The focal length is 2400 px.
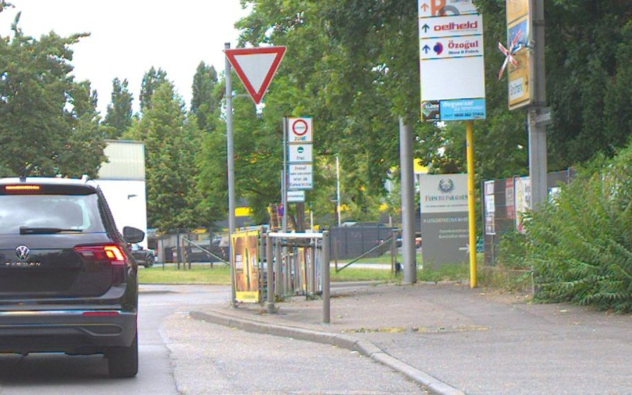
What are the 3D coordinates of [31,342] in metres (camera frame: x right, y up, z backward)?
(-2.15, -1.09, -18.03)

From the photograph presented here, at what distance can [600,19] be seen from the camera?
123 feet

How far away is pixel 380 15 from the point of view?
41.0 metres

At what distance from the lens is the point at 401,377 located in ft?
62.6

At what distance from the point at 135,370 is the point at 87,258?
111cm

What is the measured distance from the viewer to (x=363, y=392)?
17751 mm

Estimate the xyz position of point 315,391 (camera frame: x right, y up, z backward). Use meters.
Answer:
(0.00, -1.44, -17.78)

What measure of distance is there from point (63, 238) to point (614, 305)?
924 cm

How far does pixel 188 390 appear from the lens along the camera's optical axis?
59.2ft

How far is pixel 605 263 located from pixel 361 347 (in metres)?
3.55

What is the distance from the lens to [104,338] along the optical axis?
1798 centimetres

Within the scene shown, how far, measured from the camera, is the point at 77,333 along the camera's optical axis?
708 inches

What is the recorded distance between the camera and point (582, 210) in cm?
2646

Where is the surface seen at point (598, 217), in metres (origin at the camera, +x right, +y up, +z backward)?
(3.02, -0.22, -25.77)

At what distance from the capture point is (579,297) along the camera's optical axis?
2756 cm

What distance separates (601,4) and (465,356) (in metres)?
18.0
